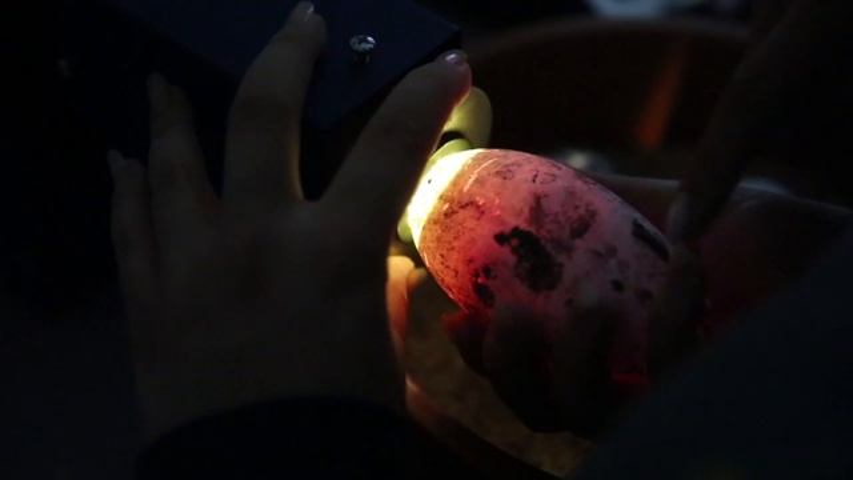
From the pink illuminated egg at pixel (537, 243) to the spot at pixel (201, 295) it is 3.8 inches.
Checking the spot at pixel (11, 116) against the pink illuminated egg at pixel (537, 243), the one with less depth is the pink illuminated egg at pixel (537, 243).
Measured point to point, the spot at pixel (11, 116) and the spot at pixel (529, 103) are 8.0 inches apart.
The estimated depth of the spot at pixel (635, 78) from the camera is 24.9 inches.
